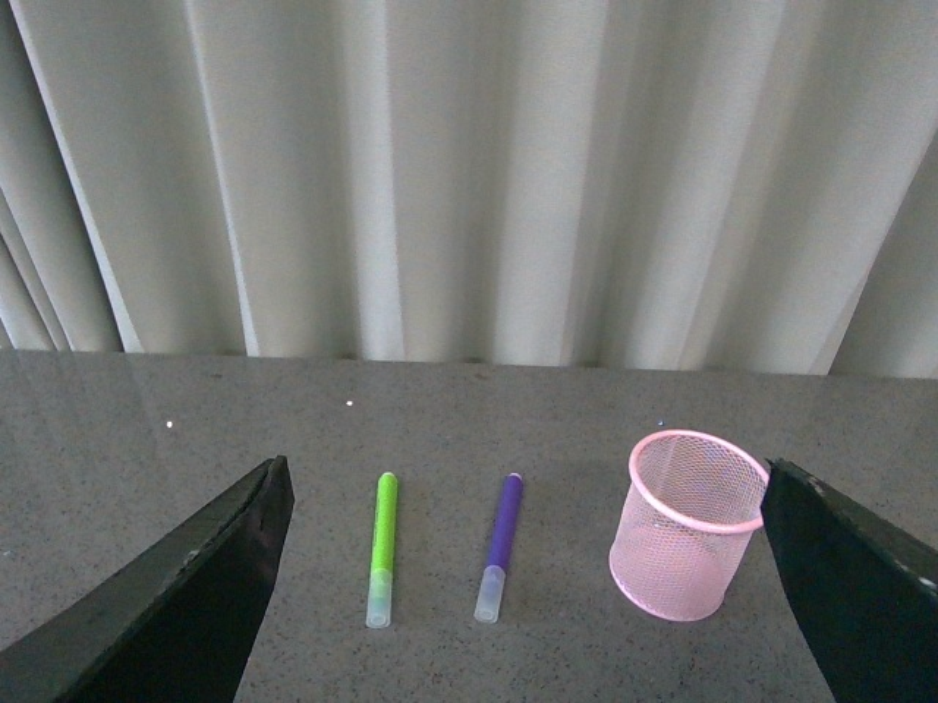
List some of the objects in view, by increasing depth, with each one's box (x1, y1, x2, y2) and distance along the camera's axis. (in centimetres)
1. green marker: [366, 472, 399, 628]; 38.1 cm
2. purple marker: [475, 473, 523, 624]; 39.0 cm
3. pink mesh pen holder: [610, 431, 768, 621]; 42.8 cm
4. white curtain: [0, 0, 938, 376]; 58.5 cm

